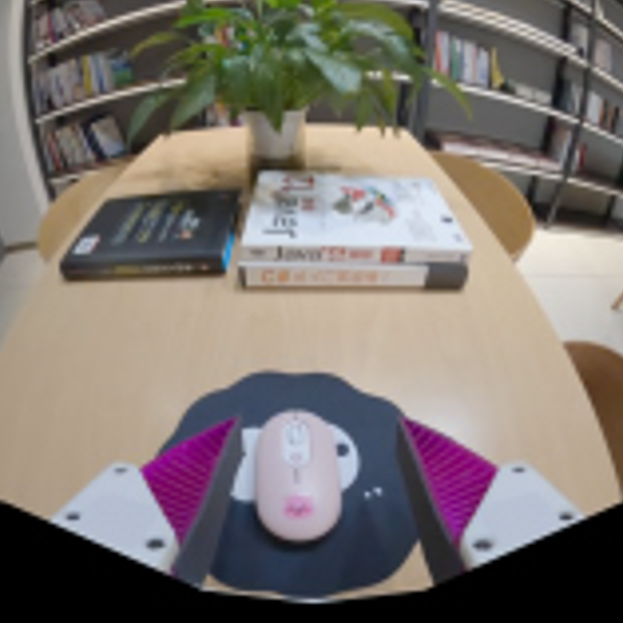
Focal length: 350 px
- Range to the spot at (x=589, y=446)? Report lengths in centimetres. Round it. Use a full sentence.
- Judging by eye, the spot at (x=589, y=446) is 24 centimetres from the camera.
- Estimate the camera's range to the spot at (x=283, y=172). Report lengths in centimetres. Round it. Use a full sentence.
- The distance from the camera to the spot at (x=283, y=172) is 49 centimetres.
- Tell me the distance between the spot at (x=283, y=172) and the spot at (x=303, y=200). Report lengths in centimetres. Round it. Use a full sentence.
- From the spot at (x=283, y=172) to the spot at (x=303, y=200) it is 9 centimetres.
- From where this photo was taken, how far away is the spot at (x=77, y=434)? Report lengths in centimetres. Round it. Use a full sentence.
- The distance between the lens and the spot at (x=77, y=434) is 25 centimetres.
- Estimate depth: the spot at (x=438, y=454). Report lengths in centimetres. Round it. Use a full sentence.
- In camera coordinates, the spot at (x=438, y=454) has a depth of 12 centimetres.
